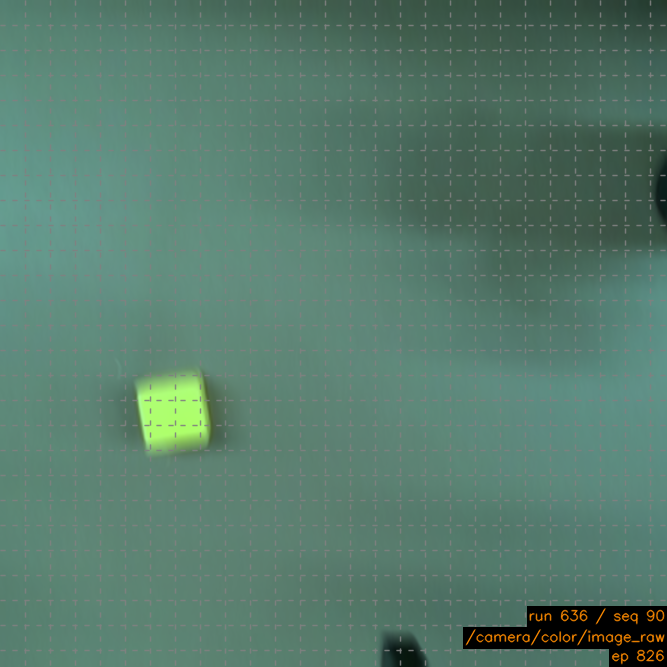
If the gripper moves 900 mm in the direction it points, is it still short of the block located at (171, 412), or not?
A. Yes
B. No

B

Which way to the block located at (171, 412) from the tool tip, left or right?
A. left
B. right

A

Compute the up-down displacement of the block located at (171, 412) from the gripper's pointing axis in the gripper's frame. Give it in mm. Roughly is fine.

Up by 15 mm.

